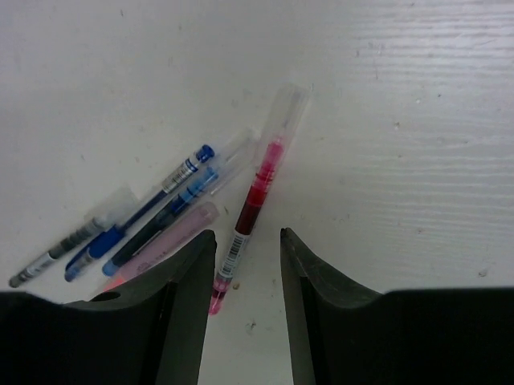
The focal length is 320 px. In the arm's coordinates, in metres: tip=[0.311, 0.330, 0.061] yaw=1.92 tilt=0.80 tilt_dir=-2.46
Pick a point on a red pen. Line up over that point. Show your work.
Red pen: at (255, 200)
Spot straight below the gripper: (266, 222)
Gap right in the image ≈ -0.004 m
Gap up in the image ≈ 0.013 m
Image right, in the arm's axes = (cos(yaw), sin(yaw)) = (cos(1.92), sin(1.92)) = (-0.342, 0.940)
Image up, in the arm's axes = (-sin(yaw), cos(yaw)) = (-0.940, -0.342)
Move = gap right * image right + gap up * image up = -0.004 * (-0.342, 0.940) + 0.013 * (-0.940, -0.342) = (-0.011, -0.008) m
Goal = tip + move = (0.311, 0.330) + (-0.011, -0.008) = (0.300, 0.322) m
Distance to move = sqrt((-0.011)^2 + (-0.008)^2) = 0.014 m
Lined up to begin with (within 0.02 m)? 0.014 < 0.02, so yes
